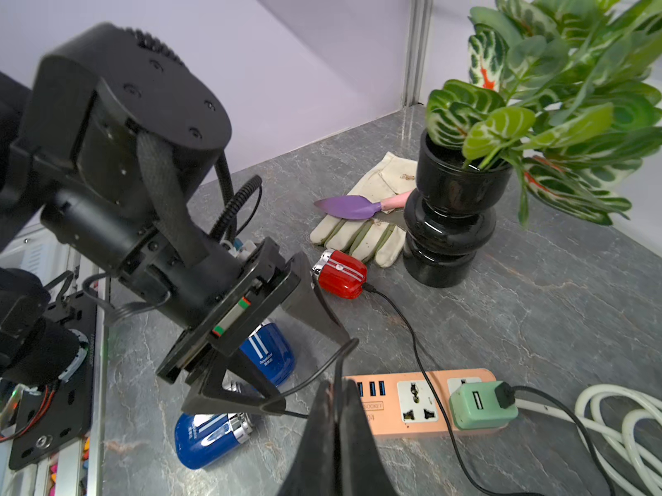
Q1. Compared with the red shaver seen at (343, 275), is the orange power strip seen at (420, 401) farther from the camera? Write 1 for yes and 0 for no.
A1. 0

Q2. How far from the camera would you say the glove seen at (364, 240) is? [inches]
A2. 16.8in

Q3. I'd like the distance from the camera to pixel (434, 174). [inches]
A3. 10.4in

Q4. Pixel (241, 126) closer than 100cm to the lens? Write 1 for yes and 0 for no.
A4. 1

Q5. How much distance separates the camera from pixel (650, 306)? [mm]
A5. 336mm

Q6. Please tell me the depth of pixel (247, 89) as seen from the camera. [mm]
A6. 528mm

